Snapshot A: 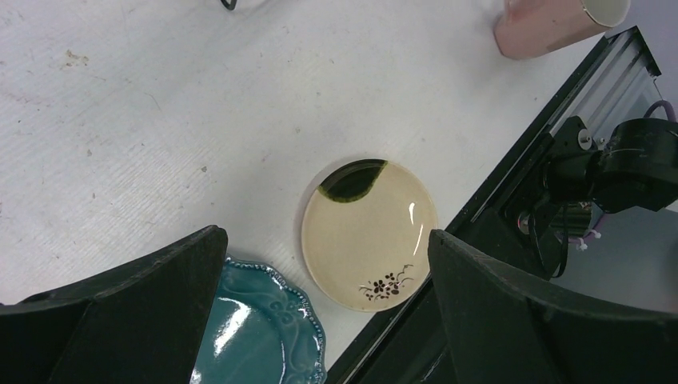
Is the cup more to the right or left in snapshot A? right
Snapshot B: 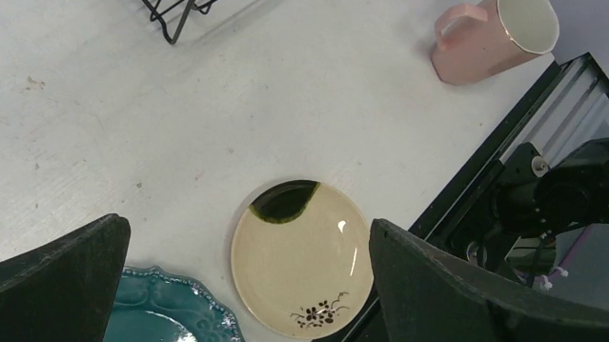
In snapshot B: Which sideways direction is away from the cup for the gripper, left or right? left
